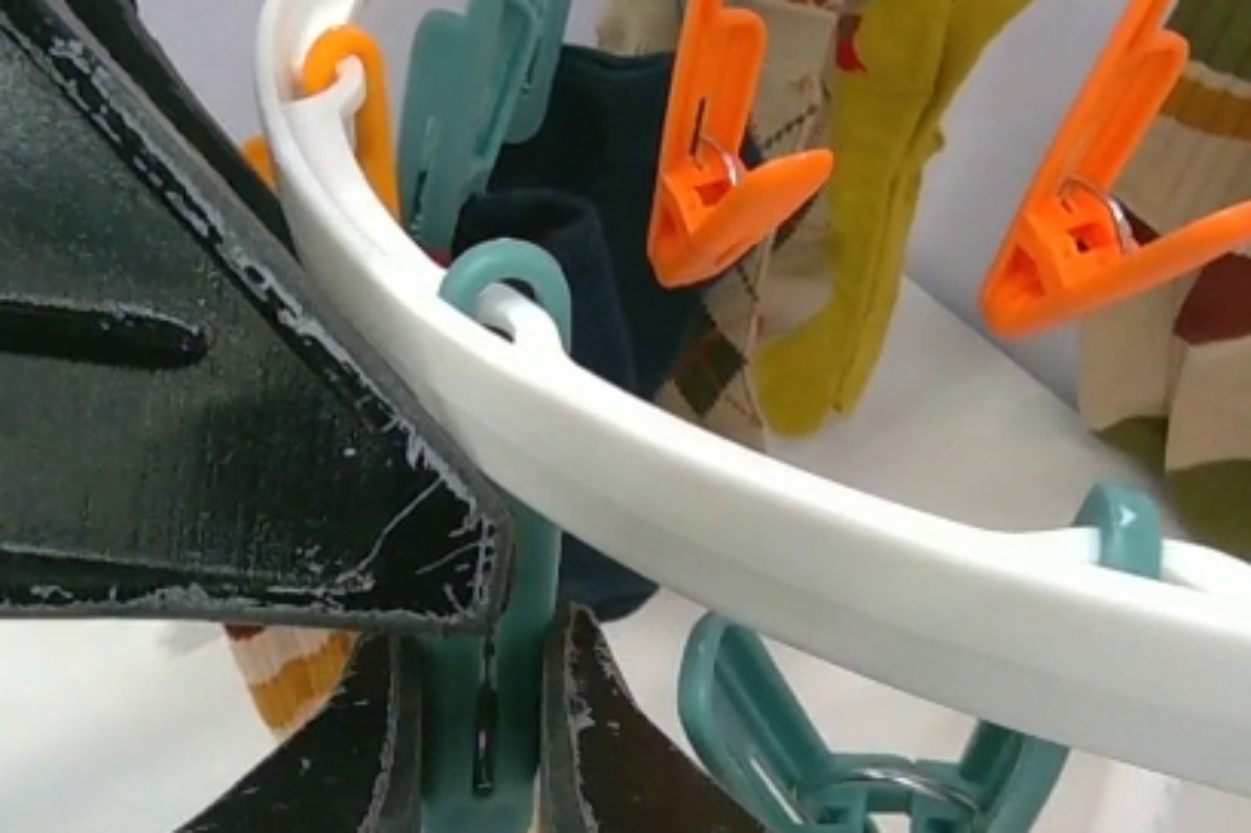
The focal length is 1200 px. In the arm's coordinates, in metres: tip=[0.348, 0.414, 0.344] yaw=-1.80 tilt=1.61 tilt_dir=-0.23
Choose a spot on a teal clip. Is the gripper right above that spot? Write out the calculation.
Teal clip: pixel (477, 755)
Going straight down, the gripper lands at: (494, 636)
Gap right in the image ≈ -0.001 m
Gap up in the image ≈ -0.022 m
Image right, in the arm's axes = (cos(yaw), sin(yaw)) = (cos(-1.80), sin(-1.80)) = (-0.227, -0.974)
Image up, in the arm's axes = (-sin(yaw), cos(yaw)) = (0.974, -0.227)
Move = gap right × image right + gap up × image up = -0.001 × (-0.227, -0.974) + (-0.022) × (0.974, -0.227) = (-0.021, 0.006) m
Goal = tip + move = (0.348, 0.414) + (-0.021, 0.006) = (0.327, 0.420) m
Length of the move = √((-0.021)² + 0.006²) = 0.022 m
Lined up (within 0.02 m)? 0.022 ≥ 0.02, so no
